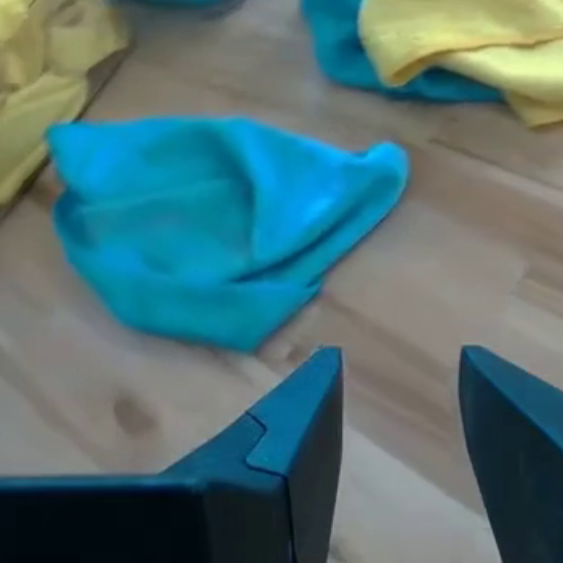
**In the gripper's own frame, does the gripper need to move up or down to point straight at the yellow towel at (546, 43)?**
up

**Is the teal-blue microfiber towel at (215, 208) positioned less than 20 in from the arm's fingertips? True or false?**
true

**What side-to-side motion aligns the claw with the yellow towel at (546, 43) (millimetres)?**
right: 106 mm

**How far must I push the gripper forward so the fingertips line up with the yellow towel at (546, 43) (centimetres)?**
26 cm

